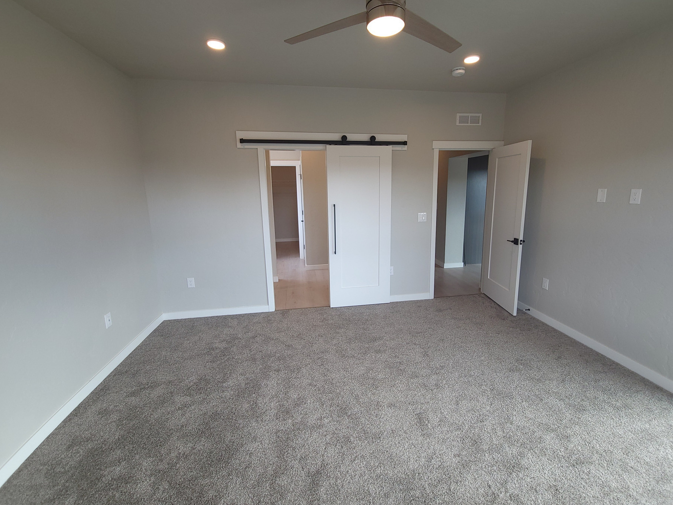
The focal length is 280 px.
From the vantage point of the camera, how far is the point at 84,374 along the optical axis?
2.19m

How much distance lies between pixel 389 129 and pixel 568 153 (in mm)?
1795

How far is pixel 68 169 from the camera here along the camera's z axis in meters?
2.06

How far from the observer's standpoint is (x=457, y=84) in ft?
9.74

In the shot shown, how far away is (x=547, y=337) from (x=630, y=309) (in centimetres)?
71

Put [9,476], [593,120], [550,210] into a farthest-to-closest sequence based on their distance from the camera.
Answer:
[550,210]
[593,120]
[9,476]

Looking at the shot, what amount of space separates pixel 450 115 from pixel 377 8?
241 centimetres

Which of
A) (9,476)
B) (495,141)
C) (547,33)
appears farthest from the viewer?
(495,141)

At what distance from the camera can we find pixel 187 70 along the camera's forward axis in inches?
103

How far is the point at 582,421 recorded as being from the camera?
1.73 metres

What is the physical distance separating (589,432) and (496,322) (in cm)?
140

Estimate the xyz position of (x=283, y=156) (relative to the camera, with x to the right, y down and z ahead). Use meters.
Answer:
(-1.12, -2.08, 6.04)

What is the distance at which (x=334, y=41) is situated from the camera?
6.81 feet

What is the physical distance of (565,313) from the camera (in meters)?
2.73

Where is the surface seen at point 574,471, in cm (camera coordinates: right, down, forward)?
(123, 112, 144)

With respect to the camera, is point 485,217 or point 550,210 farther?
point 485,217

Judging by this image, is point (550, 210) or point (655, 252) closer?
point (655, 252)

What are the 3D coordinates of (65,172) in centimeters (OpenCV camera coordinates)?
(-188, -56, 203)

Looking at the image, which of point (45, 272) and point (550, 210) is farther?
point (550, 210)

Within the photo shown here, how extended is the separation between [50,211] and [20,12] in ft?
3.89

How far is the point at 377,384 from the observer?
215 centimetres

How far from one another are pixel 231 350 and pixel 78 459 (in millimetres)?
1143

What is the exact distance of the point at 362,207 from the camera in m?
3.33
